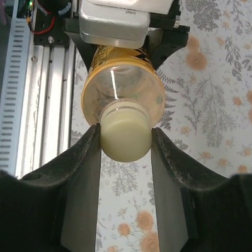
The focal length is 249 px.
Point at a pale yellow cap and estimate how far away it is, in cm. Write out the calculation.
Location: (124, 135)
Endpoints: (125, 99), (125, 162)
Apparent size = 162 - 99 = 63 px
True size ≈ 3.8 cm
Distance from the camera = focal length * true size / apparent size = 249 * 3.8 / 63 = 15.0 cm
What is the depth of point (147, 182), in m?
0.453
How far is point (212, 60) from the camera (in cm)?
53.7
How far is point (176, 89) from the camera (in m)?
0.509
